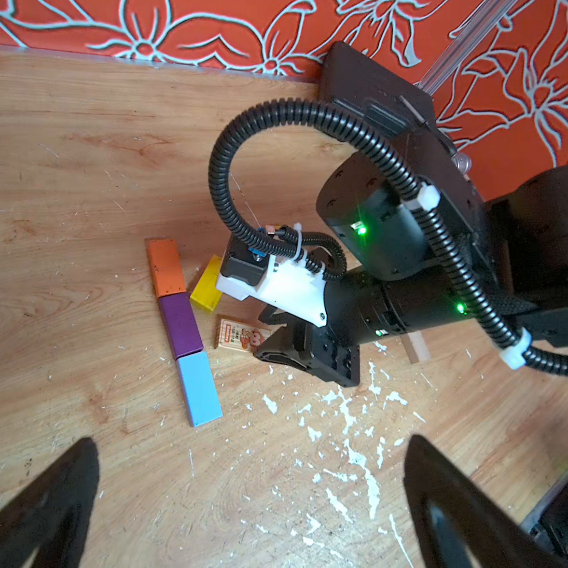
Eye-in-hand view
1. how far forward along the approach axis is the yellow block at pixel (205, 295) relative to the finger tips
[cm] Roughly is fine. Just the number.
24
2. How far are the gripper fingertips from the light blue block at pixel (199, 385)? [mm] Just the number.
226
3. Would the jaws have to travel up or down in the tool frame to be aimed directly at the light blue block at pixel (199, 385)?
down
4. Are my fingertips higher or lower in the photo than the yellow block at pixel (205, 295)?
lower
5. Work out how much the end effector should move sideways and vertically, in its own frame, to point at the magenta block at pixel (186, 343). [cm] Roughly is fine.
6 left, 12 down
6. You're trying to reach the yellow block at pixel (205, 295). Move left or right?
left
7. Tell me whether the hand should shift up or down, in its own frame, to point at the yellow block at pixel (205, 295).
down
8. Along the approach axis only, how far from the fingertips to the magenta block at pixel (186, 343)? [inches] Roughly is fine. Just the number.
8
